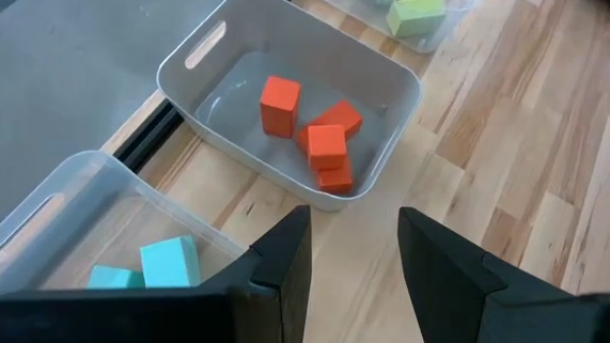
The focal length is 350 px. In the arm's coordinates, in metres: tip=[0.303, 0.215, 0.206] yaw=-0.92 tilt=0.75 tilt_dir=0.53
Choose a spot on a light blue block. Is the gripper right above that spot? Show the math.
Light blue block: pixel (171, 267)
Where the gripper would land: (318, 279)
Offset right in the picture: about -0.112 m
Offset up in the picture: about 0.003 m
Picture right, in the arm's axes = (cos(yaw), sin(yaw)) = (cos(-0.92), sin(-0.92)) = (0.606, -0.796)
Picture up, in the arm's axes = (-sin(yaw), cos(yaw)) = (0.796, 0.606)
Move = offset right * picture right + offset up * picture up = -0.112 * (0.606, -0.796) + 0.003 * (0.796, 0.606) = (-0.065, 0.091) m
Target = tip + move = (0.303, 0.215) + (-0.065, 0.091) = (0.238, 0.306) m
Length of the move = sqrt((-0.065)^2 + 0.091^2) = 0.112 m
Lined up (within 0.02 m)? 0.112 >= 0.02, so no
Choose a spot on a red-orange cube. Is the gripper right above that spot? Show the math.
Red-orange cube: pixel (278, 100)
Where the gripper would land: (318, 279)
Offset right in the picture: about -0.042 m
Offset up in the picture: about 0.141 m
Picture right, in the arm's axes = (cos(yaw), sin(yaw)) = (cos(-0.92), sin(-0.92)) = (0.606, -0.796)
Picture up, in the arm's axes = (-sin(yaw), cos(yaw)) = (0.796, 0.606)
Move = offset right * picture right + offset up * picture up = -0.042 * (0.606, -0.796) + 0.141 * (0.796, 0.606) = (0.087, 0.119) m
Target = tip + move = (0.303, 0.215) + (0.087, 0.119) = (0.390, 0.334) m
Length of the move = sqrt(0.087^2 + 0.119^2) = 0.147 m
Lined up (within 0.02 m)? 0.147 >= 0.02, so no
